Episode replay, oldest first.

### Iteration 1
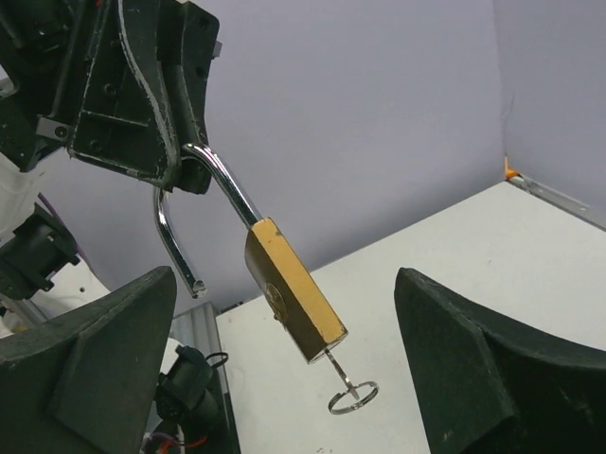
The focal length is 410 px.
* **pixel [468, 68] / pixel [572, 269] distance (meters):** 0.427
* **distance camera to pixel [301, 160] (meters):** 0.803

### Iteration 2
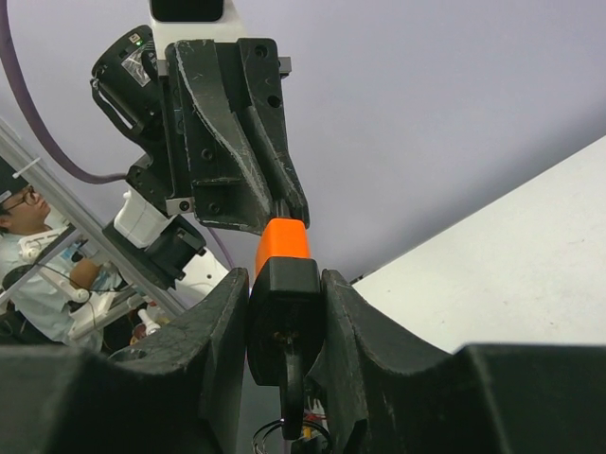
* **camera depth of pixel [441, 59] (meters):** 0.709
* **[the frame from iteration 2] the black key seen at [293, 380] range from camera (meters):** 0.117
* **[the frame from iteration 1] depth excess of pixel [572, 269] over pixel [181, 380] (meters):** 0.114
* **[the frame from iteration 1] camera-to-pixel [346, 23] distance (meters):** 0.710
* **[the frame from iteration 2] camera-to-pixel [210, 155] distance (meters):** 0.223
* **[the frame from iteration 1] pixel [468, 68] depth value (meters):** 0.823
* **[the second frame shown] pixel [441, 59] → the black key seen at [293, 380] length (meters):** 0.720
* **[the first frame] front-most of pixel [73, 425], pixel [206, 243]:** pixel [73, 425]
